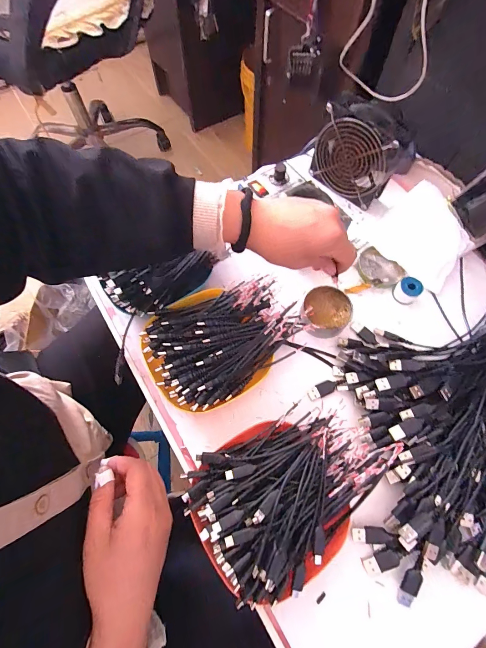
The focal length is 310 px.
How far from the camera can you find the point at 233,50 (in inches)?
37.38

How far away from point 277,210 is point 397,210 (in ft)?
0.94

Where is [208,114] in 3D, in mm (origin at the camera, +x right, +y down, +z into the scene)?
(-138, -839, 1238)

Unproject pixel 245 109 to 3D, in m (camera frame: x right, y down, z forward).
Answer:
(0.011, -0.825, 1.190)

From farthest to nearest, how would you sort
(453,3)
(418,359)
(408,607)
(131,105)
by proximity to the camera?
(131,105) > (453,3) > (418,359) > (408,607)

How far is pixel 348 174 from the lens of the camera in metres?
0.47

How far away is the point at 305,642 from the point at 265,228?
384 millimetres

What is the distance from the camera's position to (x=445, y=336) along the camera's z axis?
39.4 cm

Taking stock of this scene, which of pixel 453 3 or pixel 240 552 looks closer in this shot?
pixel 240 552

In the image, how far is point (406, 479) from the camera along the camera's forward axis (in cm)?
32.2

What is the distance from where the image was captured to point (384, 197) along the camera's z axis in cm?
49.1

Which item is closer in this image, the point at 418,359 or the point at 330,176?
the point at 418,359

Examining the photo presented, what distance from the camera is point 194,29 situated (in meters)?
0.88

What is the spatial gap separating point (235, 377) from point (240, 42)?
1062 mm

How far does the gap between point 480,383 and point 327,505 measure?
8.64 inches

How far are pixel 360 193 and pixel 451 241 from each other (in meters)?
0.15

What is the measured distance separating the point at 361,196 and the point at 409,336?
23.2 centimetres

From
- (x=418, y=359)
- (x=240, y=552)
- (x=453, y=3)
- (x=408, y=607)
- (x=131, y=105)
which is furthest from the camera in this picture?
(x=131, y=105)

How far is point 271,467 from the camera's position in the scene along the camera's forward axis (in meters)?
0.29

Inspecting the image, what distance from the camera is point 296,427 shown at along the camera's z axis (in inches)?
12.77

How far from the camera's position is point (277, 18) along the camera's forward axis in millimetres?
696

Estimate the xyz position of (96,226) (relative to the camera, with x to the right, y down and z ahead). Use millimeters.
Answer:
(-140, -93, 295)

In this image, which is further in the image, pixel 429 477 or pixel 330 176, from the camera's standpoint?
pixel 330 176
